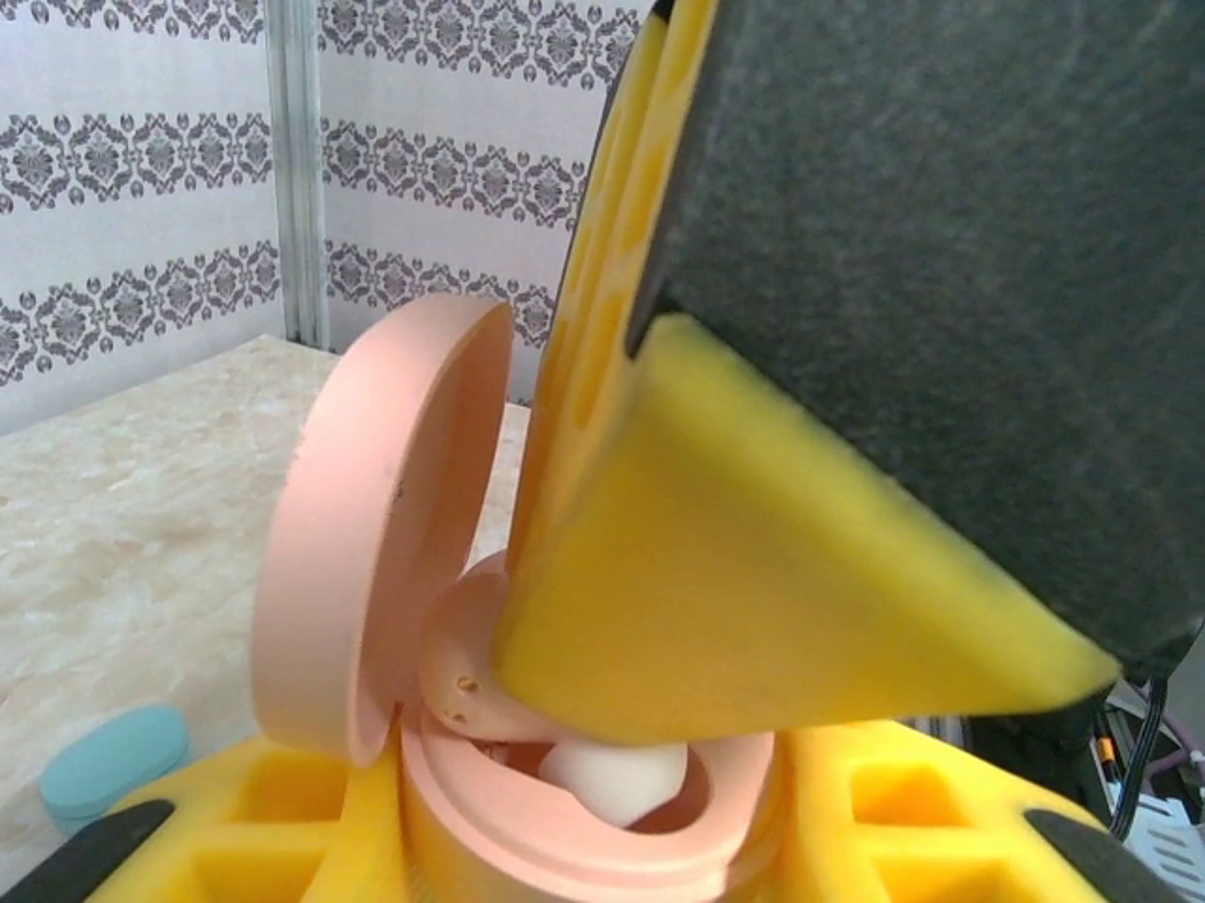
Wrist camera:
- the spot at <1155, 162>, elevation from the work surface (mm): 325
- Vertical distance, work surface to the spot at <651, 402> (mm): 311
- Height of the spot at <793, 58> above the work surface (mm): 327
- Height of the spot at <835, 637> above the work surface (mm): 296
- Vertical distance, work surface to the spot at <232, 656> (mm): 0
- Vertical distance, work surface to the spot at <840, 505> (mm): 307
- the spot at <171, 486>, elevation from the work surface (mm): 0
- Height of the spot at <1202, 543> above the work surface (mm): 307
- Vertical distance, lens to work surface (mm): 325
